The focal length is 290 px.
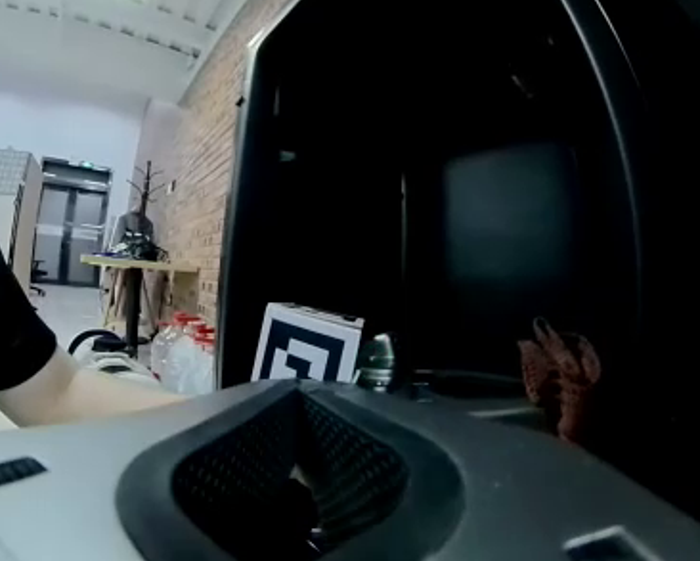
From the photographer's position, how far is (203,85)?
1677 millimetres

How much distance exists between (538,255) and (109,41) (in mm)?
3341

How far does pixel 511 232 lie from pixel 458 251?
8.5 centimetres

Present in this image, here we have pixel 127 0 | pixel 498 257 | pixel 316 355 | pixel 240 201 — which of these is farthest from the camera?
pixel 127 0

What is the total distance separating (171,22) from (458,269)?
2904 mm

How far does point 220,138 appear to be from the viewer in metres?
1.326

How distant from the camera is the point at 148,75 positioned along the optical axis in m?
1.850

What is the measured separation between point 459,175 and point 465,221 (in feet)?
0.244

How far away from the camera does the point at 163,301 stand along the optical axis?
188.7 cm

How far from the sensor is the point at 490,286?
0.414 meters

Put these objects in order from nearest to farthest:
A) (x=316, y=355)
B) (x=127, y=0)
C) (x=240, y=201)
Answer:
(x=316, y=355)
(x=240, y=201)
(x=127, y=0)

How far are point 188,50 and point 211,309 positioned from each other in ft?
7.977

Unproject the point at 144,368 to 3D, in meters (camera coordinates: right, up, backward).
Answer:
(-0.612, -0.292, -0.744)

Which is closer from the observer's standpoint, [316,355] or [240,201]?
[316,355]

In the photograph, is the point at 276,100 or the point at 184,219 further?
the point at 184,219

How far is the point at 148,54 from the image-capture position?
1.752m

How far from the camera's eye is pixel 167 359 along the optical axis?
3.150 ft

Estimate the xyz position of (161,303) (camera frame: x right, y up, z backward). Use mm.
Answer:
(-1419, -215, -1926)

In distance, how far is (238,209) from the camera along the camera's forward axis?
0.980 ft

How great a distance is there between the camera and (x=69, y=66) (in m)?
1.378

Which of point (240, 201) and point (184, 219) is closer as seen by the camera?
point (240, 201)

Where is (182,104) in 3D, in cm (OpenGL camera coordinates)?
(-150.2, 159.8, -204.6)

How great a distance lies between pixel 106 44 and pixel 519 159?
3.251 m
